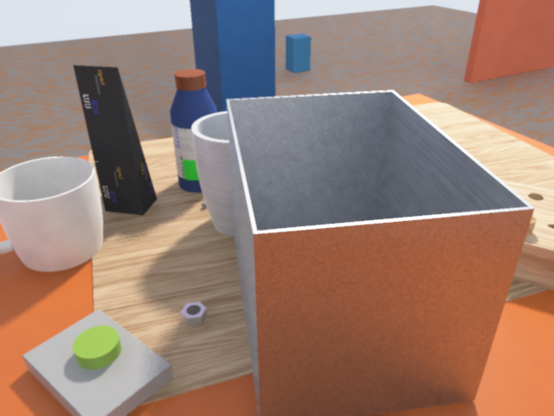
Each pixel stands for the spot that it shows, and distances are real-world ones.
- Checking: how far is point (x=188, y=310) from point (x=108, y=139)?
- 7.3 inches
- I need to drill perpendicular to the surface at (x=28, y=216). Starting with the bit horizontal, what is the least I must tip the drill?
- 1°
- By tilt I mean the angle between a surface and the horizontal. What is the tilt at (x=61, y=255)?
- 81°
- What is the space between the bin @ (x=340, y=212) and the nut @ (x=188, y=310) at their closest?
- 1.1 inches
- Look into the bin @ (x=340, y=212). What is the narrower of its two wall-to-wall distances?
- 5.0 inches
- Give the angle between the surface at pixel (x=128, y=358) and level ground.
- 0°
